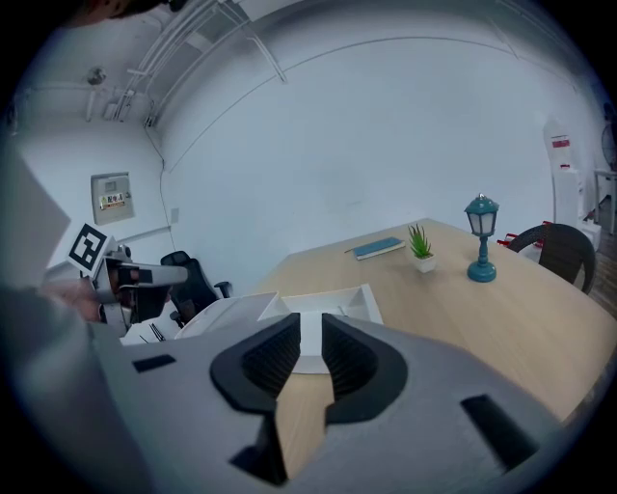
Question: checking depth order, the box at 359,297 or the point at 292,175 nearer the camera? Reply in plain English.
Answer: The box at 359,297 sits closer.

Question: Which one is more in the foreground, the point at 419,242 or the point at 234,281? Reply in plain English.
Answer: The point at 419,242 is closer to the camera.

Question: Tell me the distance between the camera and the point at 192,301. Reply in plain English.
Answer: It's 127.7 cm away.

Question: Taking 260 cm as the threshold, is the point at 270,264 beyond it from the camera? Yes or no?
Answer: no

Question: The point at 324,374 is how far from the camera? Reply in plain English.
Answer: Roughly 19.7 cm from the viewpoint.

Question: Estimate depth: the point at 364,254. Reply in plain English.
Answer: The point at 364,254 sits about 59.6 cm away.

